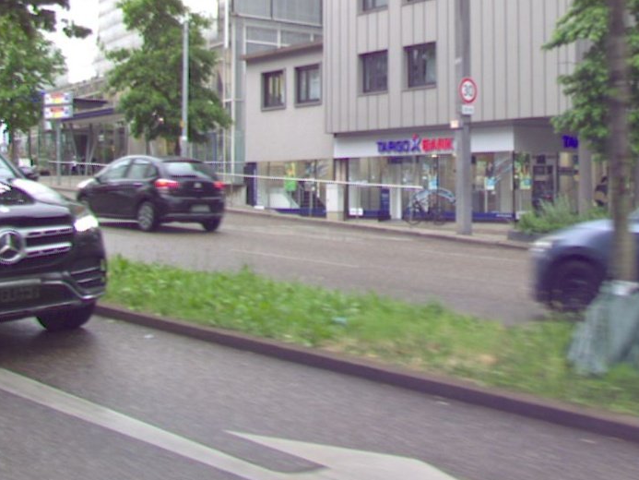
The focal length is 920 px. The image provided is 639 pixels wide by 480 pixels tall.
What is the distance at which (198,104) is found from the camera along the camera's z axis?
32.9 m

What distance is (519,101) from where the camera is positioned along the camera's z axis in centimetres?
2857

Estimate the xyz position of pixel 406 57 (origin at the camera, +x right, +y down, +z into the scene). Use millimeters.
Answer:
(3170, -6475, 33076)

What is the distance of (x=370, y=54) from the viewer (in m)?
34.5

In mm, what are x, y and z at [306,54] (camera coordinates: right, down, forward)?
(-552, -7645, 38809)

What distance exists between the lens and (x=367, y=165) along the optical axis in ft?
129

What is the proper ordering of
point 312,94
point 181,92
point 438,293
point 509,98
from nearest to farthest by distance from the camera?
point 438,293 < point 509,98 < point 181,92 < point 312,94

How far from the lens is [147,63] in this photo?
3238cm

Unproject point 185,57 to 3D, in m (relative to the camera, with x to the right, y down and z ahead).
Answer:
(-4.41, -5.88, 30.61)

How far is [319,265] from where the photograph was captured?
1386 cm

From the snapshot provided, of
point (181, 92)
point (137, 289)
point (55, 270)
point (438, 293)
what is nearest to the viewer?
point (55, 270)

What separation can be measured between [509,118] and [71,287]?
23.4 meters

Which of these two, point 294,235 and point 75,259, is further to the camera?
point 294,235

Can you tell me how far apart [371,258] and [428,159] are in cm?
1776

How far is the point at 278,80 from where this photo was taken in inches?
1611

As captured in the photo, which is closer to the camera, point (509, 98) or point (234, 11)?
point (509, 98)

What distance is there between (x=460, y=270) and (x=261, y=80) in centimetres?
2910

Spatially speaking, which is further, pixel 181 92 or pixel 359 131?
pixel 359 131

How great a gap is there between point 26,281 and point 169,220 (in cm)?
1108

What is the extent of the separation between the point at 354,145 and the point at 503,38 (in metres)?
8.88

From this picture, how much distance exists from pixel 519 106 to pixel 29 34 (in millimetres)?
19401

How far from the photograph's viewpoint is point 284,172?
41.5 meters

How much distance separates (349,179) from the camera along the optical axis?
3705 centimetres
